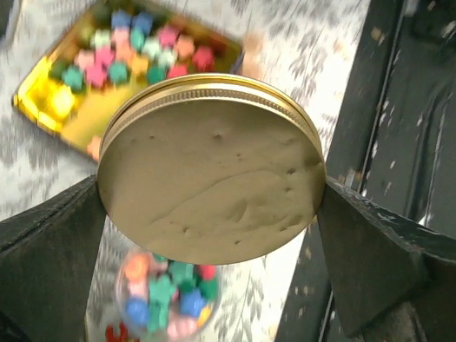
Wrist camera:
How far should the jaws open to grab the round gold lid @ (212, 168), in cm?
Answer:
About 7.5 cm.
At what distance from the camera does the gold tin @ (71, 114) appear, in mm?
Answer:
The gold tin @ (71, 114) sits about 399 mm away.
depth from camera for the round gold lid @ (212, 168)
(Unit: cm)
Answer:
I'd estimate 12.3 cm.
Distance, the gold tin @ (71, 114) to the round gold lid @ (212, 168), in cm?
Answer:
31.8 cm or so.
